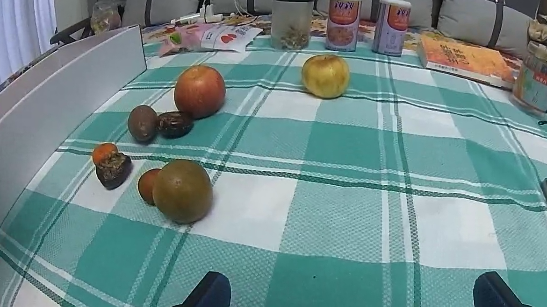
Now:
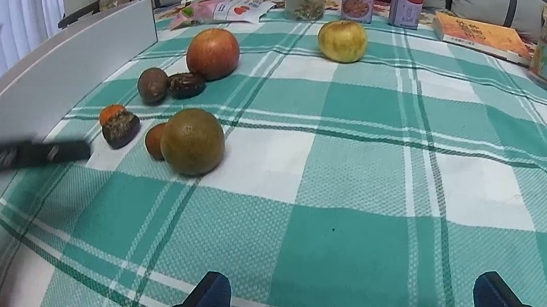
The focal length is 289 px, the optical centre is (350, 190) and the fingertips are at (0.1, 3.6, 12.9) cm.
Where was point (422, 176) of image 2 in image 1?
[398, 220]
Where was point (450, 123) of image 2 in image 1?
[429, 162]
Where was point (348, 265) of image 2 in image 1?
out of view
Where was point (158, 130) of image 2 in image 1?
[150, 177]
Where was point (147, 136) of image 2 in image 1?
[139, 181]
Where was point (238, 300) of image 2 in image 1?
out of view
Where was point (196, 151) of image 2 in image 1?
[185, 203]
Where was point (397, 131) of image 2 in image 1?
[376, 174]
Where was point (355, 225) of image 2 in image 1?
[334, 272]
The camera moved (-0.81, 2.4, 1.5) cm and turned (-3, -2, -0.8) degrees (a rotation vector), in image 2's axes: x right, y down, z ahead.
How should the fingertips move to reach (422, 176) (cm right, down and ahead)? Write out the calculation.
Same point in image 1: (398, 220)
Lens distortion: small
Without the rotation = (398, 220) rotated by (3, 2, 0.8) degrees = (408, 206)
Disparity in y = 206 − 176 = 30 px
Pixels from centre = 206 − 190 = 16 px
Depth = (focal length × move down − pixels from centre × move ahead) ÷ disparity = (289 × 2.4 − 16 × 1.5) ÷ 30 = (693.6 − 24) ÷ 30 = 669.6 ÷ 30 = 22.3 cm
Right of the camera = (x − centre x) × depth ÷ focal length = (422 − 350) × 22.3 ÷ 289 = 5.6 cm
Down from the camera = (y − centre y) × depth ÷ focal length = (176 − 190) × 22.3 ÷ 289 = -1.1 cm
Offset = (right, down, depth) − fingertips = (5.6, -1.1, 22.3) − (0.1, 3.6, 12.9) = (5.5, -4.7, 9.4) cm
Between the fingers? no
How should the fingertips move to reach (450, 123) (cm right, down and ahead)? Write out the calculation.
Same point in image 1: (429, 162)
Lens distortion: too large to triangulate
Depth by eye ≈ 27.3 cm
Right of the camera ≈ 10.1 cm
Down from the camera ≈ -6.7 cm
Offset = (right, down, depth) − fingertips = (10.1, -6.7, 27.3) − (0.1, 3.6, 12.9) = (10.0, -10.3, 14.4) cm
Between the fingers? no
